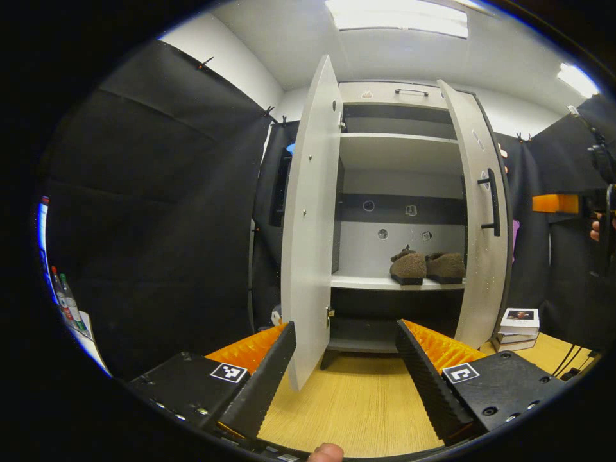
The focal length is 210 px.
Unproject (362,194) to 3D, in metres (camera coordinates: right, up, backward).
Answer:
(0.206, 0.161, -0.751)

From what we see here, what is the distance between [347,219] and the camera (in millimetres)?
766

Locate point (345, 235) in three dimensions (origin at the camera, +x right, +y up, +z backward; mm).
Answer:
(141, -18, -765)

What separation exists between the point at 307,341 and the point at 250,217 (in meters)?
0.95

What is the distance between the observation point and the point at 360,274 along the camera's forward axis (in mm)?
741

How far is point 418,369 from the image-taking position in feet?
0.25

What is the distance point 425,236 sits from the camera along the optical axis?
673 mm

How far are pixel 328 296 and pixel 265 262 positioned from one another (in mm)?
733

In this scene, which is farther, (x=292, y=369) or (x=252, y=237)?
(x=252, y=237)

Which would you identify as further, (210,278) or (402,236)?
(210,278)

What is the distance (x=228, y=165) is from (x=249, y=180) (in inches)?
7.15

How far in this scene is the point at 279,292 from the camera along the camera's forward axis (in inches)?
43.44

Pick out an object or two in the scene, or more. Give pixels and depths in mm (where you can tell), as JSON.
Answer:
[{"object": "shoe cabinet", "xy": [396, 212], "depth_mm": 710}, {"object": "wooden floor", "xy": [354, 411]}]

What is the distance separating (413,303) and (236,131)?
4.111 feet

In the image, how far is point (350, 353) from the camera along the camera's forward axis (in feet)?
1.74

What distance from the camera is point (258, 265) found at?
3.746ft

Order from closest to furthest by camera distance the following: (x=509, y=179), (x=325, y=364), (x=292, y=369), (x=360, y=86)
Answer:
(x=292, y=369)
(x=325, y=364)
(x=360, y=86)
(x=509, y=179)

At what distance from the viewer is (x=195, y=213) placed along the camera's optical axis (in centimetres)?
81.5
